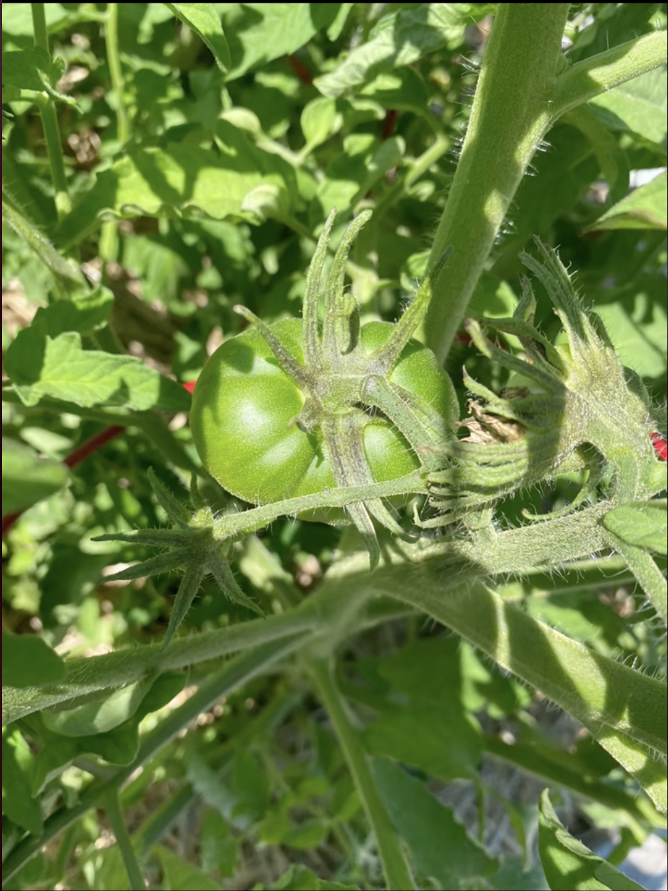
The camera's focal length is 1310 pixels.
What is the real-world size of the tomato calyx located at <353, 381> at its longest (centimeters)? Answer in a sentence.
A ruler laid along the tomato calyx located at <353, 381> would read about 6.8 cm.
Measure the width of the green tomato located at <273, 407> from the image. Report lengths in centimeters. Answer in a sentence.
The real width of the green tomato located at <273, 407> is roughly 5.3 cm.
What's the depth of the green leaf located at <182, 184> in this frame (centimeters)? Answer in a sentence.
The depth at the green leaf located at <182, 184> is 33.1 cm.
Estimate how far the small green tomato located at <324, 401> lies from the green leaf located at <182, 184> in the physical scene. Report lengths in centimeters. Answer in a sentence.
The actual distance between the green leaf located at <182, 184> and the small green tomato located at <324, 401> is close to 10.0 cm.
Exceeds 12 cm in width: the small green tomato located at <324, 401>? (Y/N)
N
